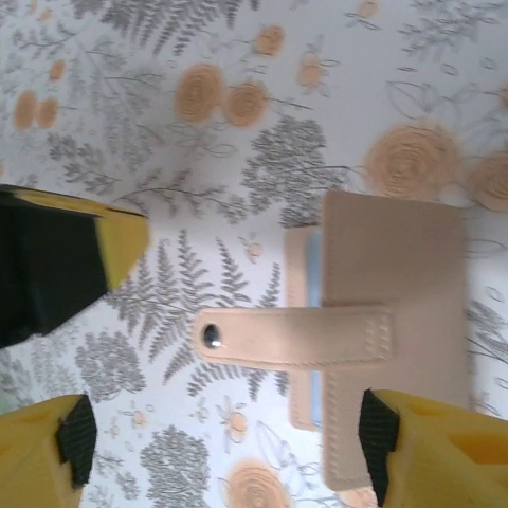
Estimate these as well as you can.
The off-center distance of the card holder @ (385, 328) from the gripper centerline is 2.4 inches to the right.
Depth-wise, along the approach, the card holder @ (385, 328) lies in front of the fingers by 2.3 inches.
